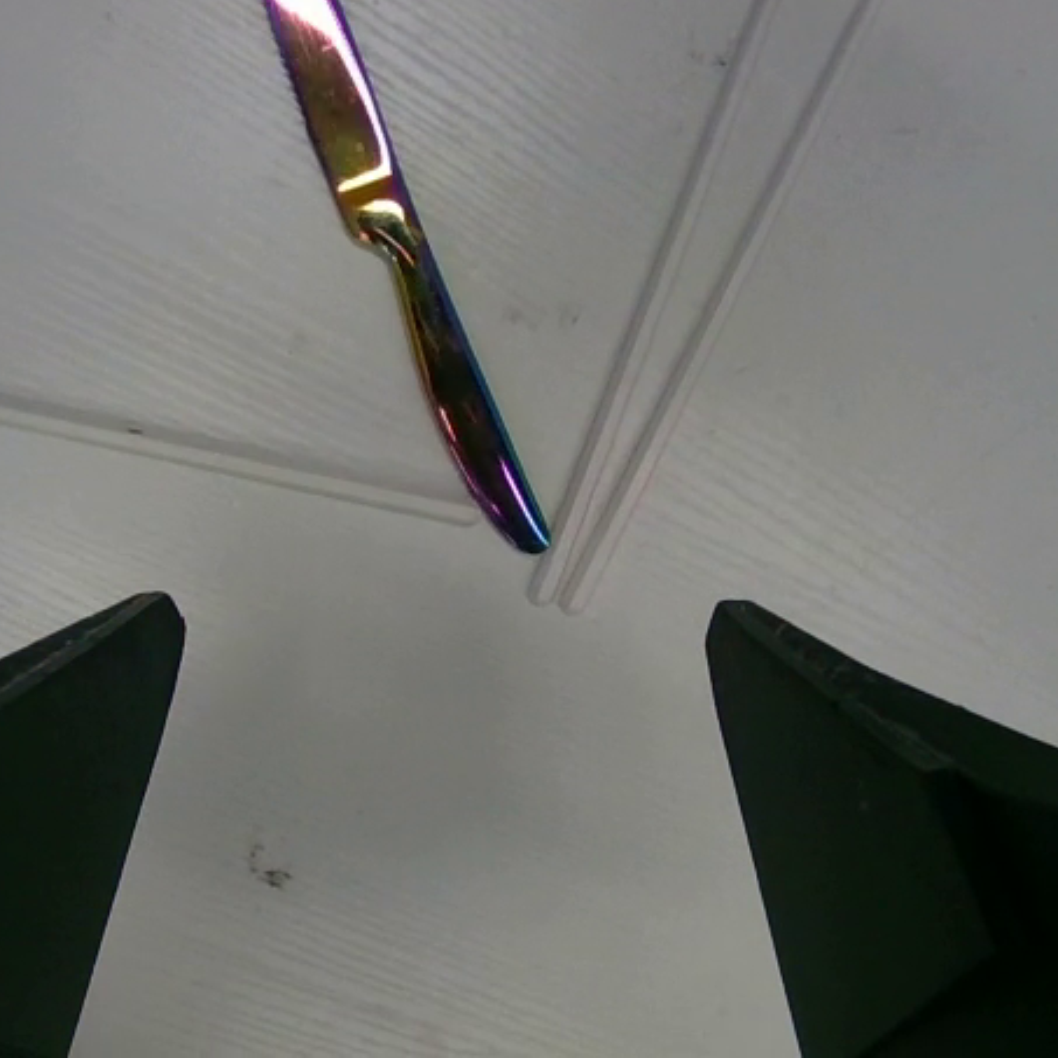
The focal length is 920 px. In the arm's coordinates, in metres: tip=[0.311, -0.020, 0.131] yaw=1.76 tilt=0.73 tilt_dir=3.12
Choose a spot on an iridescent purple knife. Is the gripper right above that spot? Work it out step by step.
Iridescent purple knife: at (349, 134)
Going straight down, the gripper lands at: (383, 503)
Error right in the image ≈ -0.008 m
Error up in the image ≈ 0.098 m
Image right, in the arm's axes = (cos(yaw), sin(yaw)) = (cos(1.76), sin(1.76)) = (-0.188, 0.982)
Image up, in the arm's axes = (-sin(yaw), cos(yaw)) = (-0.982, -0.188)
Move = error right · image right + error up · image up = -0.008 · (-0.188, 0.982) + 0.098 · (-0.982, -0.188) = (-0.095, -0.026) m
New position = tip + move = (0.311, -0.020) + (-0.095, -0.026) = (0.216, -0.046) m
Length of the move = √((-0.095)² + (-0.026)²) = 0.098 m
Lined up (within 0.02 m)? 0.098 ≥ 0.02, so no
